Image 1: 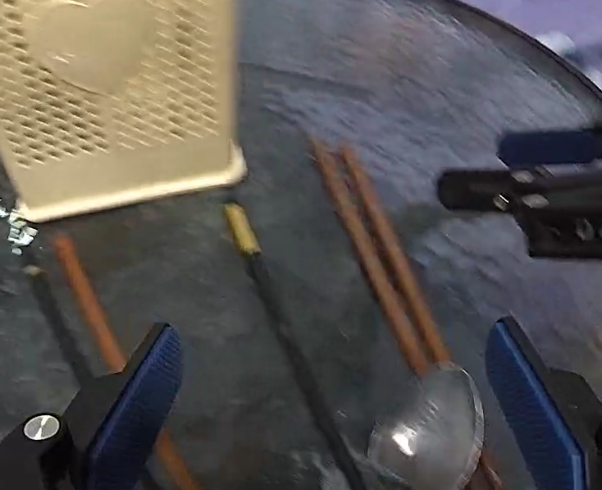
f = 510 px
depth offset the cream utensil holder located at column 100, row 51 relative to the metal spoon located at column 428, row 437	2.7 cm
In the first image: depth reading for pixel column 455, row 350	21.0 cm
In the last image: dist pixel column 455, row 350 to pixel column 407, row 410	4.0 cm
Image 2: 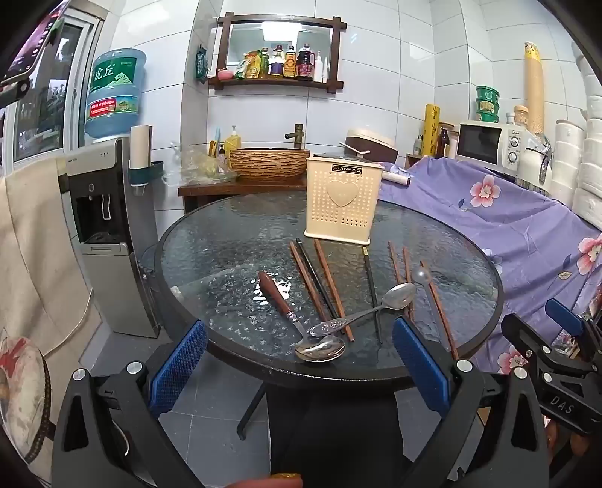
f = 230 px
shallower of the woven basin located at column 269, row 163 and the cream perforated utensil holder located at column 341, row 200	The cream perforated utensil holder
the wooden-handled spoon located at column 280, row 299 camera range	27.3 cm
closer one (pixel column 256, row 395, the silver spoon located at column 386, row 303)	The silver spoon located at column 386, row 303
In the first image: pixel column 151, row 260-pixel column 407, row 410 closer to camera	Pixel column 407, row 410
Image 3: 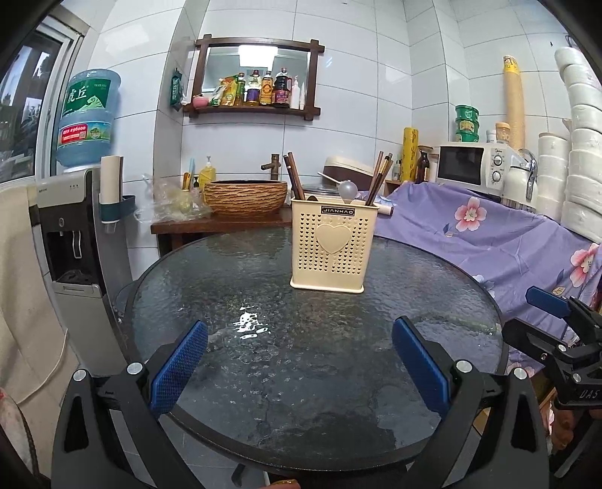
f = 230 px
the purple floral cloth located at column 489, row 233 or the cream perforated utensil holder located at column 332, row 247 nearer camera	The cream perforated utensil holder
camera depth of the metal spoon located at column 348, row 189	40.8 cm
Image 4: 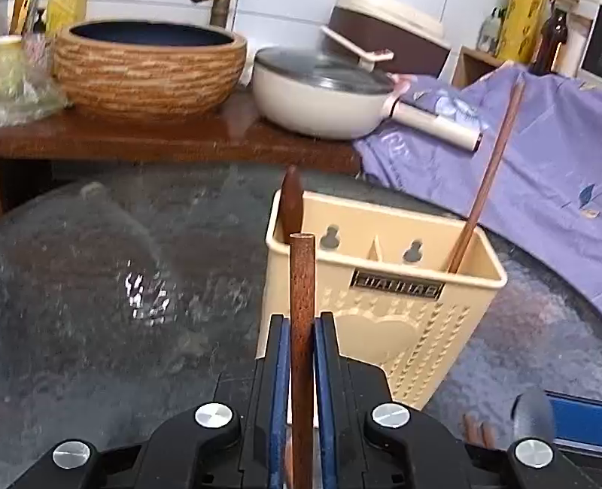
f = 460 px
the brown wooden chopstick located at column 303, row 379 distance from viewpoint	12.0 cm
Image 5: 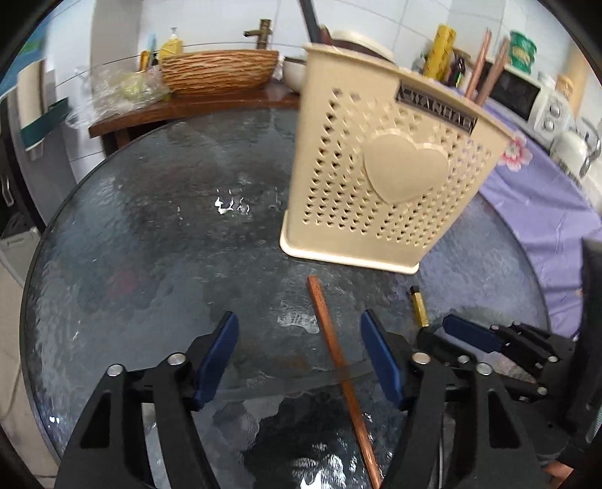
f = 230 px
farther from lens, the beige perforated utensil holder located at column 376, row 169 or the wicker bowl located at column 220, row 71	The wicker bowl
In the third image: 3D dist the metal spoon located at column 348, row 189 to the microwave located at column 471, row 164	90.2 cm
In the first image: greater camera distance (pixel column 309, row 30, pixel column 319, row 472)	Pixel column 309, row 30
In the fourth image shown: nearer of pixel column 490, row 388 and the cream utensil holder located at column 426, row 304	The cream utensil holder located at column 426, row 304
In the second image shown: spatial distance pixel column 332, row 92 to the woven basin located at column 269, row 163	68.9 cm
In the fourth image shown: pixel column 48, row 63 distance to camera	76.5 cm
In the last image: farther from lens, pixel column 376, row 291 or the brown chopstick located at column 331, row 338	Pixel column 376, row 291
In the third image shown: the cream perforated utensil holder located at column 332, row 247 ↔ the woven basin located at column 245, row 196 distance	60.3 cm
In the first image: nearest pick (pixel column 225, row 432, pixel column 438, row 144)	Pixel column 225, row 432
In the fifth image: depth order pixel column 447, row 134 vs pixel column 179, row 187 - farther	Pixel column 179, row 187
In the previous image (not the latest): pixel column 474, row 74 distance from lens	125.5 cm
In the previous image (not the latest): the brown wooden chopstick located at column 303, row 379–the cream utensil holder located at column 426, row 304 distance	16.0 cm
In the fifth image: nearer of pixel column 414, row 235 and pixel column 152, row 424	Pixel column 152, row 424
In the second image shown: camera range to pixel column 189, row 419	62.5 cm
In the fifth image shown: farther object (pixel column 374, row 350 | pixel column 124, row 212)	Pixel column 124, row 212
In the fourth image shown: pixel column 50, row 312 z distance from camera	37.0 cm
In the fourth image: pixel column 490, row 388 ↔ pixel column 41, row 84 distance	82.8 cm
